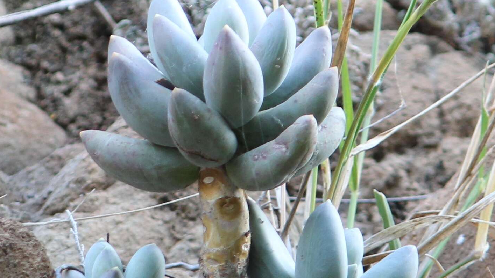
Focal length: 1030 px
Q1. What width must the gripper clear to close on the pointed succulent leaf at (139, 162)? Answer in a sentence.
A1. That'd be about 0.016m.

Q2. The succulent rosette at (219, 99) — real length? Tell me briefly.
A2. 0.089m.

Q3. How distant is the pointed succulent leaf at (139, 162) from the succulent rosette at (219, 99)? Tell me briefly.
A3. Close to 0.037m.

